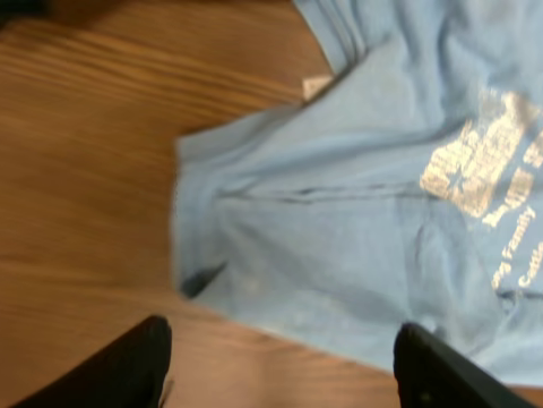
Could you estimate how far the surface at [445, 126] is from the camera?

241 mm

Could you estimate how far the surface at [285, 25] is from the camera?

233 mm

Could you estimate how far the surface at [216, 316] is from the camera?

274 mm

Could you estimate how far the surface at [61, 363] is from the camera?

284 mm

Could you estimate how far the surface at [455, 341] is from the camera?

271 mm

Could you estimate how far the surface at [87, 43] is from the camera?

240 mm

